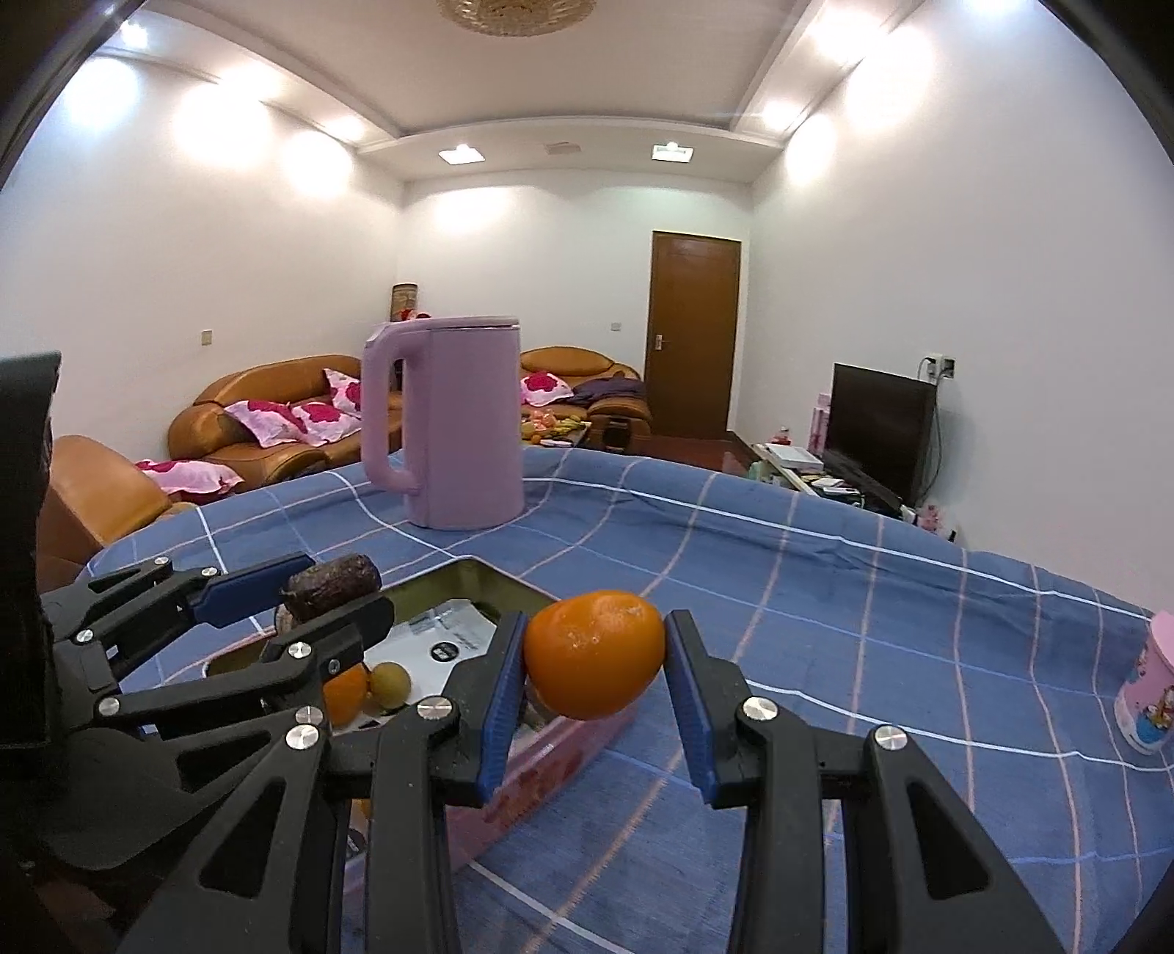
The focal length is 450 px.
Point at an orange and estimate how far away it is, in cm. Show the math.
Pixel: (593, 650)
Endpoints: (528, 674), (664, 636)
Apparent span = sqrt((664 - 528)**2 + (674 - 636)**2) = 141 px
Actual span ~ 3.5 cm
Depth = focal length * actual span / apparent span = 450 * 3.5 / 141 = 11.2 cm
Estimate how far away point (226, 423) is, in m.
1.767
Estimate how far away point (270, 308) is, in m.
2.349
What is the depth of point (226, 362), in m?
2.044
